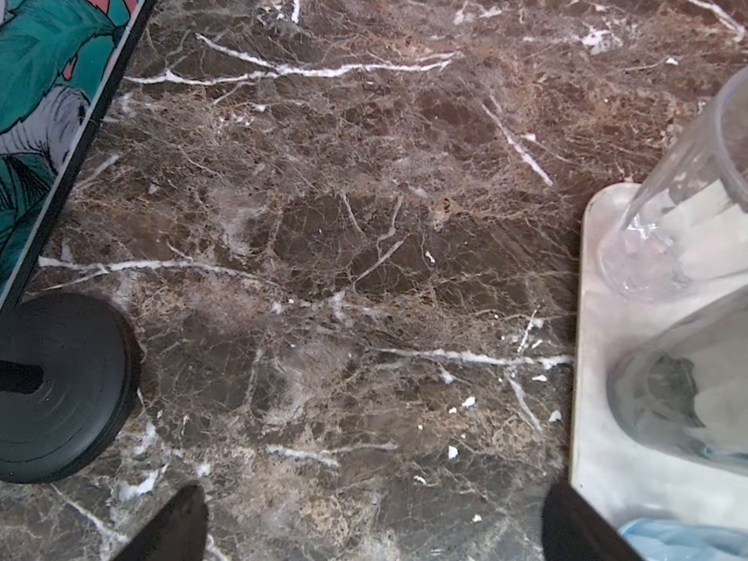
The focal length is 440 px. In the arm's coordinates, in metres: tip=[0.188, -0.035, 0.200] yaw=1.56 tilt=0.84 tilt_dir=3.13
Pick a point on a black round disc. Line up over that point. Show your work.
Black round disc: at (29, 439)
Where the gripper would land: (372, 464)
Error right in the picture ≈ -0.211 m
Error up in the picture ≈ 0.015 m
Picture right, in the arm's axes = (cos(yaw), sin(yaw)) = (cos(1.56), sin(1.56)) = (0.011, 1.000)
Picture up, in the arm's axes = (-sin(yaw), cos(yaw)) = (-1.000, 0.011)
Move = error right * picture right + error up * picture up = -0.211 * (0.011, 1.000) + 0.015 * (-1.000, 0.011) = (-0.017, -0.211) m
New position = tip + move = (0.188, -0.035) + (-0.017, -0.211) = (0.171, -0.246) m
Length of the move = sqrt((-0.017)^2 + (-0.211)^2) = 0.212 m
Lined up before moving (within 0.02 m)? 0.212 >= 0.02, so no
